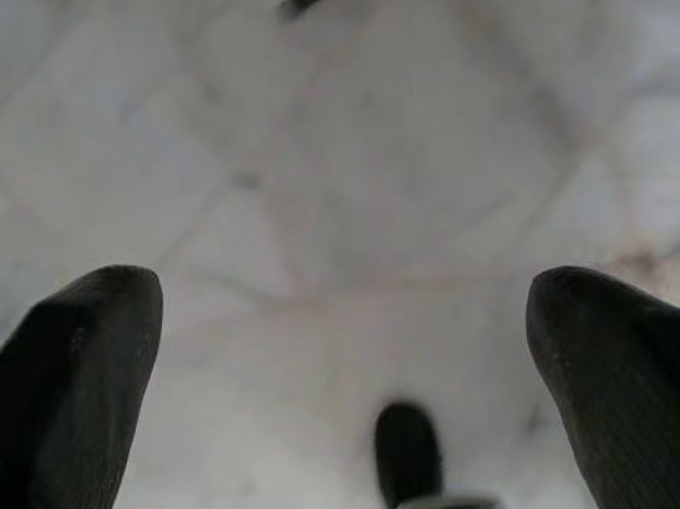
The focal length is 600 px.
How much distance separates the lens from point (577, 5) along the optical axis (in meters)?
0.868

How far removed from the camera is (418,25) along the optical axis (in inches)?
33.78

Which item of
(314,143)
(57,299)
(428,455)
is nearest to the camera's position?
(57,299)

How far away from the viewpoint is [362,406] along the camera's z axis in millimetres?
686

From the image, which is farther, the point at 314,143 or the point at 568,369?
the point at 314,143

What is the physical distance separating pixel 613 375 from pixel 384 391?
0.624 m

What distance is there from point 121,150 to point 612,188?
658 millimetres

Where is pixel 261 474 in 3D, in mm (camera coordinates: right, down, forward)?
(-91, 256, 686)

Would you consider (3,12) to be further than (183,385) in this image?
Yes

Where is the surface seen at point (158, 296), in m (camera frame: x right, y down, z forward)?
(-0.031, 0.007, 0.101)

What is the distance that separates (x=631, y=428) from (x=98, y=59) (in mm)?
907

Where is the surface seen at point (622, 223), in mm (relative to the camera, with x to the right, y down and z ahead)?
(343, -37, 739)

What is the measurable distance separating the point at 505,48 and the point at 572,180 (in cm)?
22.3

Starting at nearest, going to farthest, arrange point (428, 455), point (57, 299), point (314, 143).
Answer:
point (57, 299) → point (428, 455) → point (314, 143)

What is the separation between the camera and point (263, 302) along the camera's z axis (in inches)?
28.89

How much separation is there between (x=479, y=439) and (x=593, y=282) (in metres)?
0.624

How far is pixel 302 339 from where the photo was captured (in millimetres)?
710

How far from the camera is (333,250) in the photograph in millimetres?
752

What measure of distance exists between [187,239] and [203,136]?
0.495 feet

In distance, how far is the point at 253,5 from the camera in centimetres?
84.8

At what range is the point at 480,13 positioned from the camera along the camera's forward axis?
2.836 ft

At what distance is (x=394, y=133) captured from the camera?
823mm
